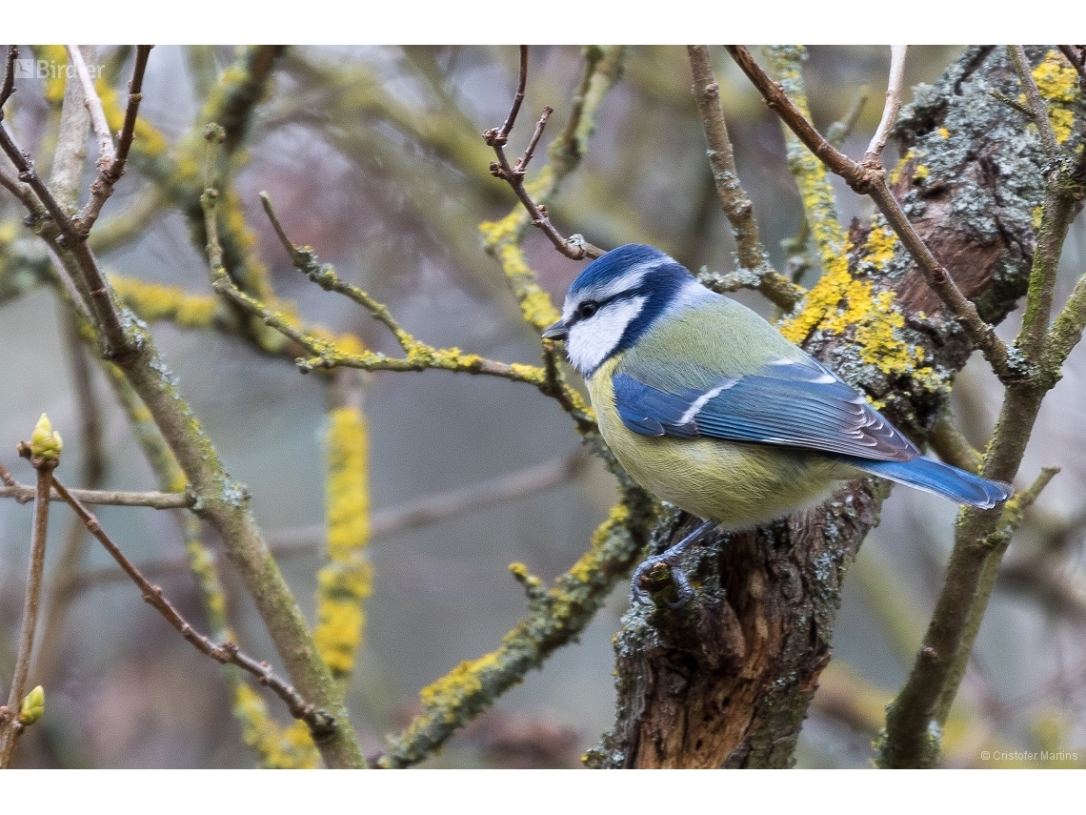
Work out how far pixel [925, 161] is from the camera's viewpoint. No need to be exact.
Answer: 387 millimetres
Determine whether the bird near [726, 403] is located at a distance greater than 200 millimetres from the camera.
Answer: yes
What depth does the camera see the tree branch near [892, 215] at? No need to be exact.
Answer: 310 millimetres
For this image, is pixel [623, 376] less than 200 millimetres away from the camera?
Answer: no
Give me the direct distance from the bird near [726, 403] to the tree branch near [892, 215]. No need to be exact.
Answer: 80 millimetres
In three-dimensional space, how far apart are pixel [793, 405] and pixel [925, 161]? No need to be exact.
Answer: 78 millimetres
